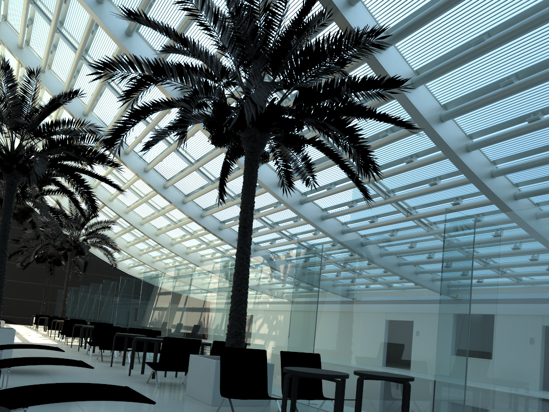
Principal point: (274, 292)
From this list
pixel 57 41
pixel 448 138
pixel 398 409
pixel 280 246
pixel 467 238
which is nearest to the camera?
pixel 467 238

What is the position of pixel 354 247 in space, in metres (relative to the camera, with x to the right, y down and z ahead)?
(1.22, -0.70, 7.09)

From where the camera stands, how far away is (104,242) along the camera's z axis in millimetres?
23658

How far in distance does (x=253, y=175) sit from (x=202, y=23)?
2280 millimetres

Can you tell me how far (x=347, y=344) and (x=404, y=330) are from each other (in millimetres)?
1122

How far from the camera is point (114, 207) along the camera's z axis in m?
23.8

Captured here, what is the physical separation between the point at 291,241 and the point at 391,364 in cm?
1269

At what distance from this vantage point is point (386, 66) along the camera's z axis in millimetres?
8638

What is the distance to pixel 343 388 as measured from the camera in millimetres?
5004

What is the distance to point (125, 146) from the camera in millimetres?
18129

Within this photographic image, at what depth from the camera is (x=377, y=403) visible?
629 centimetres

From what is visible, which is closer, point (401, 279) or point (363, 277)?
point (401, 279)

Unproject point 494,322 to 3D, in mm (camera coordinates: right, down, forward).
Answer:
(2353, 312, 5009)

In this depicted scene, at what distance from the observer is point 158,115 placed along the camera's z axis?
14561 millimetres

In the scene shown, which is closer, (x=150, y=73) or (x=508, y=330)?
(x=508, y=330)

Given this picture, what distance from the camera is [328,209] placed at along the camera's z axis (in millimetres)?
15512

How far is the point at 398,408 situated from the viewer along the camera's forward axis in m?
5.97

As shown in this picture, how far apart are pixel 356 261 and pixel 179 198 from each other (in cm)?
1370

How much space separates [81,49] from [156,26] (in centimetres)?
921

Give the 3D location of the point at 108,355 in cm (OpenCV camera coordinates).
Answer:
(-482, 183, 1359)

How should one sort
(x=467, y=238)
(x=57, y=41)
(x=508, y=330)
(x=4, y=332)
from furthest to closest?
(x=57, y=41), (x=4, y=332), (x=467, y=238), (x=508, y=330)

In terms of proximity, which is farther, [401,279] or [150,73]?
[150,73]

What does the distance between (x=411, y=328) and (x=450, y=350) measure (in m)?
0.91
